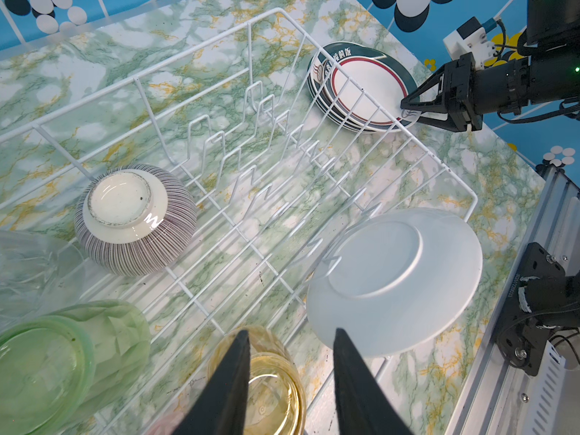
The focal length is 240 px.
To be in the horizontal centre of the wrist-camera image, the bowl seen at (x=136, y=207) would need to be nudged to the right.
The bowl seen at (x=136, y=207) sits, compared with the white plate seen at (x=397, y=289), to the left in the photo.
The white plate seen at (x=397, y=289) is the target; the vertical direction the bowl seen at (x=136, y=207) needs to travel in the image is down.
